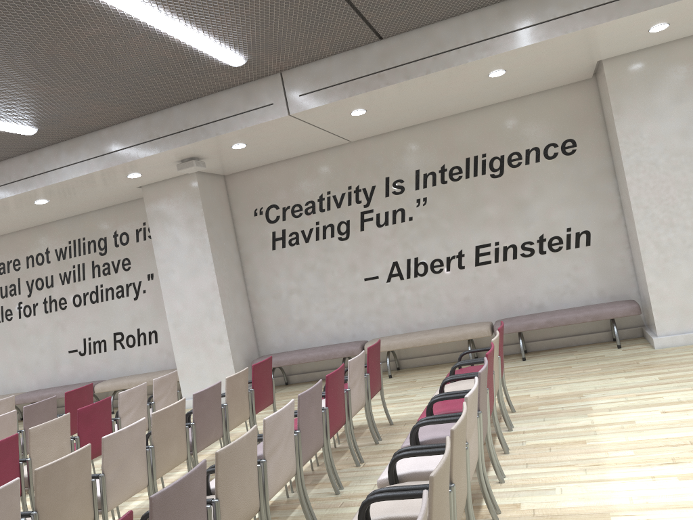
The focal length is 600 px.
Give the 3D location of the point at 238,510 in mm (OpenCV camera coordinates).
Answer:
(-587, 1356, 3261)

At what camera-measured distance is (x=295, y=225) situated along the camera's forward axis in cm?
948

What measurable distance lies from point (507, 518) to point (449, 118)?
20.3 ft

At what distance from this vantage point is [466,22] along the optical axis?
618 cm

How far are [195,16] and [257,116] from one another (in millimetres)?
1964

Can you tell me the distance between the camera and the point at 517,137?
836 cm

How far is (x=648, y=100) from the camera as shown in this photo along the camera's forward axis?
23.2 ft

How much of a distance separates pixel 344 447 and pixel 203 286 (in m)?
4.23

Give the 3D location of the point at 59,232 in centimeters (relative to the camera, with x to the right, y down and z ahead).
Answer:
(-522, -51, 1094)

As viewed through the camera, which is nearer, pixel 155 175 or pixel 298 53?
pixel 298 53

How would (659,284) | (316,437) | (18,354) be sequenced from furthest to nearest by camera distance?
1. (18,354)
2. (659,284)
3. (316,437)

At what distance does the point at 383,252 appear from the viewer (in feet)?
29.7

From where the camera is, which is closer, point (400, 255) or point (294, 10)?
point (294, 10)

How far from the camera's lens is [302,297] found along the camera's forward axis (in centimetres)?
951

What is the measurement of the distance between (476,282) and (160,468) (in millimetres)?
5379

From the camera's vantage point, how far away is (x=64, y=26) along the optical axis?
4788 mm

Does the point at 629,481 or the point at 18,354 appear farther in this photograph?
the point at 18,354

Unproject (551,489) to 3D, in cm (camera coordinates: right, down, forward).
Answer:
(134, 150, 393)

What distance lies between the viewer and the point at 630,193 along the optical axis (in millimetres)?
7181

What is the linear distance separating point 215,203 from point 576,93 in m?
5.49

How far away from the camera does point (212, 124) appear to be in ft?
23.5

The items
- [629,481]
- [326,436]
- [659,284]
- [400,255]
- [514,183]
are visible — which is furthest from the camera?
[400,255]

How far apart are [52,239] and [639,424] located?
396 inches
